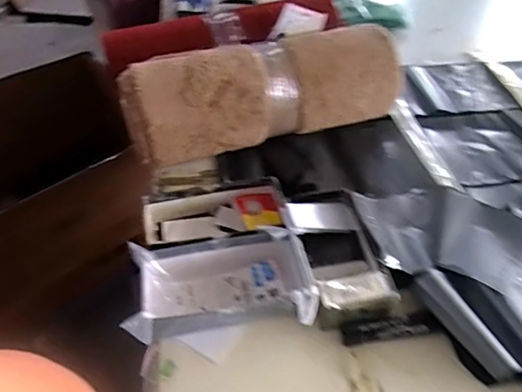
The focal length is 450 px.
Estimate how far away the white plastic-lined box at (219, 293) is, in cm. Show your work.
Opposite edges: (120, 325), (318, 305)
True span: about 27.8 cm
Span in the image = sqrt((318 - 120)^2 + (325 - 305)^2) = 199 px
Distance from the camera = focal length * true span / span in the image = 450 * 27.8 / 199 = 62.9 cm
